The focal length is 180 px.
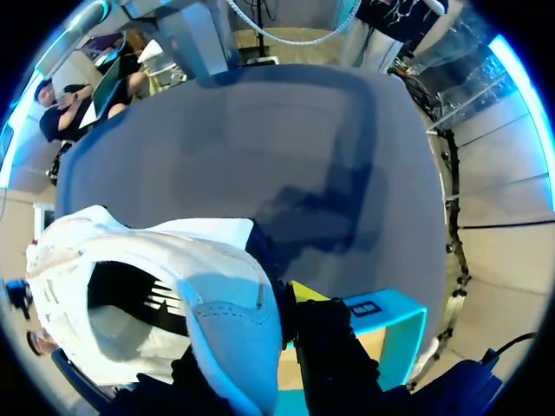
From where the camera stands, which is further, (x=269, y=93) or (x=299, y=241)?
(x=269, y=93)

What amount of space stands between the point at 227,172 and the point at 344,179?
25.9cm

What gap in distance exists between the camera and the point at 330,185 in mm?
383

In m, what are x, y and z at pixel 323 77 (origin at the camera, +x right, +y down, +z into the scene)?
(0.137, -0.387, 0.411)

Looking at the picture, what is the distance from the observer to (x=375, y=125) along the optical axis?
1.301 feet

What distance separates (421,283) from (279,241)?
41.1 centimetres

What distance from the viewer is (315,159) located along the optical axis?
0.389m

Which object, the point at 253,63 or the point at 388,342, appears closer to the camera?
the point at 388,342

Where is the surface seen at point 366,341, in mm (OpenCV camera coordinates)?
(232, 332, 342)

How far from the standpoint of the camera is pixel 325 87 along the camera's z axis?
0.407m

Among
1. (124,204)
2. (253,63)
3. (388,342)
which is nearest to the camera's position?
(388,342)

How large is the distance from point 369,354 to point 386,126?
624 mm

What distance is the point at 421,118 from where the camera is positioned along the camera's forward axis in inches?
15.80

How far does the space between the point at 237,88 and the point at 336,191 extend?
1.233ft

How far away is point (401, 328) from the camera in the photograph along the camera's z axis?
0.280 meters

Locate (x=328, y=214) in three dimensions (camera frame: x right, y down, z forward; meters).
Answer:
(0.110, 0.005, 0.377)

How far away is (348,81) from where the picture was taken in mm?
410

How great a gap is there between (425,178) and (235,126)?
0.528m

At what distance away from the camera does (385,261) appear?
14.36 inches

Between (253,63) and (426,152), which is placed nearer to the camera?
(426,152)

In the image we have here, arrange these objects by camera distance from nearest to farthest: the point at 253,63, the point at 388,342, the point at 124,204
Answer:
the point at 388,342, the point at 124,204, the point at 253,63

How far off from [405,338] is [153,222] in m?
0.657

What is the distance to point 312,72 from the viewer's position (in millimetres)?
413
